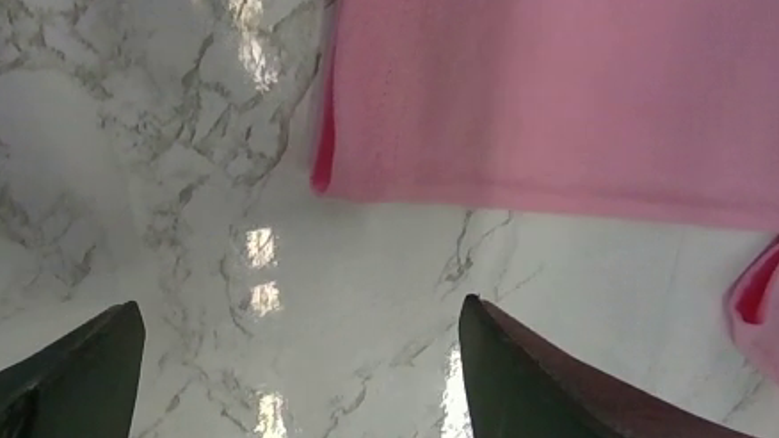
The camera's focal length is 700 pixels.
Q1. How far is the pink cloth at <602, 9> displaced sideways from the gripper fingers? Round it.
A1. Right 8 cm.

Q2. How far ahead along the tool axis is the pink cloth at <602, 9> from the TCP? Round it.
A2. 7 cm.

